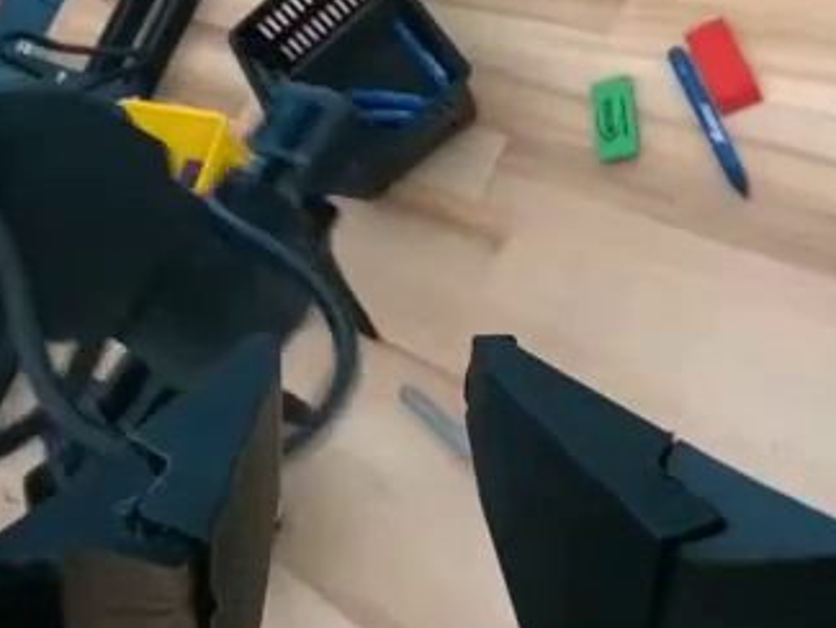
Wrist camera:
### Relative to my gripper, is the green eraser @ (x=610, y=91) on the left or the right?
Right

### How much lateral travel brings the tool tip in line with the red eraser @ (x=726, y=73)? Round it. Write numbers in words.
Twenty centimetres to the right

